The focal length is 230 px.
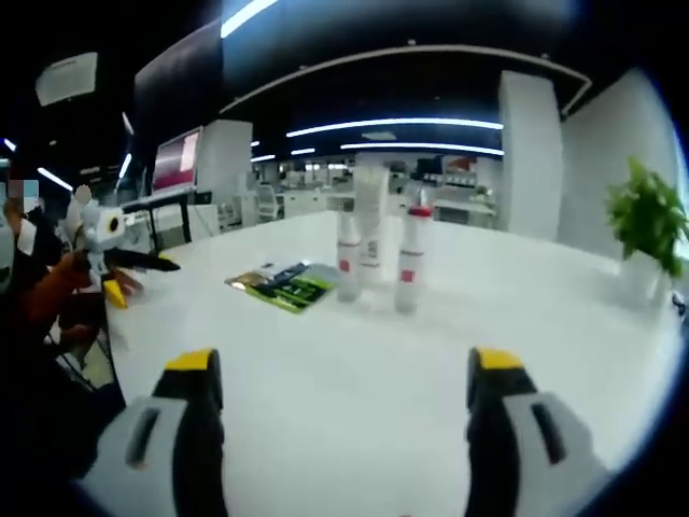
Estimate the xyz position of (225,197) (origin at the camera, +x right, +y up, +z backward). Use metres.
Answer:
(-2.451, 1.189, -4.156)

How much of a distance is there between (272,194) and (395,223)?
285.1 centimetres

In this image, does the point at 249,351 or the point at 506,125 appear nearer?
the point at 249,351

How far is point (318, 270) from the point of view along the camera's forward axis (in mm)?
434

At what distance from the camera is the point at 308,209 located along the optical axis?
10.013 feet

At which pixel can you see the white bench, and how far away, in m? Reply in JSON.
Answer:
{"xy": [355, 377], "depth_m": 0.208}

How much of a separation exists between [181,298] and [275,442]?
0.303 metres

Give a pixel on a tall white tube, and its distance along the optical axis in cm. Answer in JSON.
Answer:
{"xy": [371, 221], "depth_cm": 34.7}

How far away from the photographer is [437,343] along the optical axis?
25.1 centimetres

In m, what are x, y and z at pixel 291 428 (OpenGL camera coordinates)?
(-0.044, -0.146, -0.146)

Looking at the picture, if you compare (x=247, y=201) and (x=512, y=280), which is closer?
(x=512, y=280)

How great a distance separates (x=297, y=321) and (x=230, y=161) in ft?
16.169

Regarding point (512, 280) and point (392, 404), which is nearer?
point (392, 404)

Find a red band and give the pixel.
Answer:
[345, 264]

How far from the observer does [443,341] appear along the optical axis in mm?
252

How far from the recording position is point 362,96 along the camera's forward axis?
3392mm

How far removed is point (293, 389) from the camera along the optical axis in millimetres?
190

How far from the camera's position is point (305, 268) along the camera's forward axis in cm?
44.0

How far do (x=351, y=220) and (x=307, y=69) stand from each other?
3.426m

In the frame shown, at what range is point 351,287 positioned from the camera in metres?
0.320

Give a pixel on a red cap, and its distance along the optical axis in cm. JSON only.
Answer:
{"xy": [419, 212], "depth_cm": 31.5}
